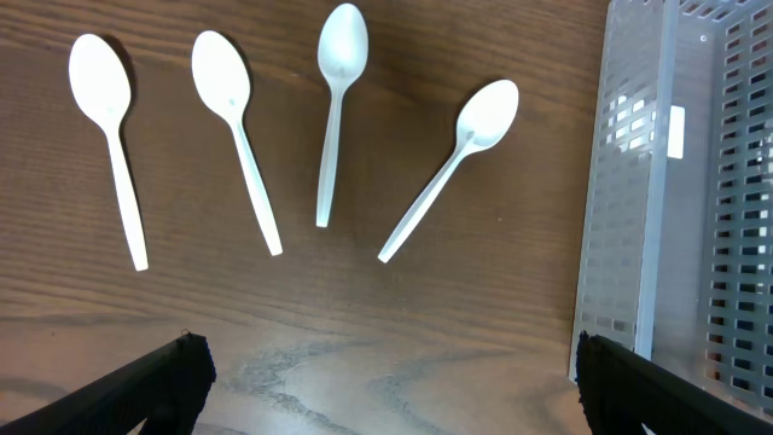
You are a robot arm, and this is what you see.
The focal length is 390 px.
Give me the side offset to the spoon at (487, 115), measured from the fingertips. (in inches)
3.0 in to the right

If we only count the gripper's forward direction, how far is the white plastic utensil at (100, 86) from the fingertips? (in inches)
8.7 in

If you want to line up with the white plastic utensil at (100, 86), is it a left or a right move?
left

How far ahead of your fingertips is the spoon at (487, 115), counting only the way the gripper faces? (in inches)
9.4 in

